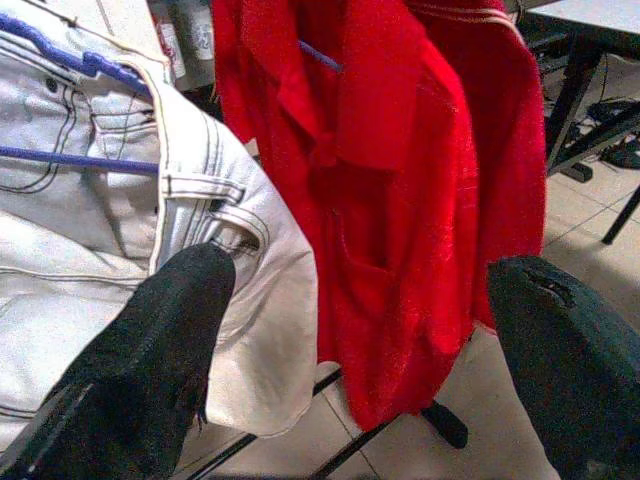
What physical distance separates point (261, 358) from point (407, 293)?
166 millimetres

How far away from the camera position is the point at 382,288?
0.444 metres

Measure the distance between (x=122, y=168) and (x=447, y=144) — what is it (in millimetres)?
218

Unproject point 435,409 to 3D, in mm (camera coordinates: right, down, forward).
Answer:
(233, 355, 844)

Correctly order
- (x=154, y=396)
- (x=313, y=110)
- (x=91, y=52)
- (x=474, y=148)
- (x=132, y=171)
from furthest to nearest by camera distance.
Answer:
1. (x=313, y=110)
2. (x=474, y=148)
3. (x=132, y=171)
4. (x=91, y=52)
5. (x=154, y=396)

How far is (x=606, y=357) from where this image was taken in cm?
6.3

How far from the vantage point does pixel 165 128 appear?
196 mm

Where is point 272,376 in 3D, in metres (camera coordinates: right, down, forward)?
(-0.056, 0.148, 0.438)

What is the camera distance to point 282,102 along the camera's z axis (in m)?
0.367

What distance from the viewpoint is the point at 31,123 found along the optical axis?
0.255 m

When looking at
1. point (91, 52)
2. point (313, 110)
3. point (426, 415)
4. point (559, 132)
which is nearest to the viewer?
point (91, 52)

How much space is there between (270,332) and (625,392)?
1.174 ft

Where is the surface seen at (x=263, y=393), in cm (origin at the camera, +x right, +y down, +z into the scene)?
(-6.8, 17.3, 45.6)

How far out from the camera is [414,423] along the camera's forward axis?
2.790 ft

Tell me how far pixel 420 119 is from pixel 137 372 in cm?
28.8

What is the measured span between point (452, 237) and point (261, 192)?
0.178 meters

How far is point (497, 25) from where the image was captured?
27.2 centimetres

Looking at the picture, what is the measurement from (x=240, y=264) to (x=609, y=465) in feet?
0.785

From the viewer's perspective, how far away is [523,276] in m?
0.087

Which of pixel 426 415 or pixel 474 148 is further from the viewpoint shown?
pixel 426 415

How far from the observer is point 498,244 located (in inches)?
14.13

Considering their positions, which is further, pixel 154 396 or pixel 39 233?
pixel 39 233
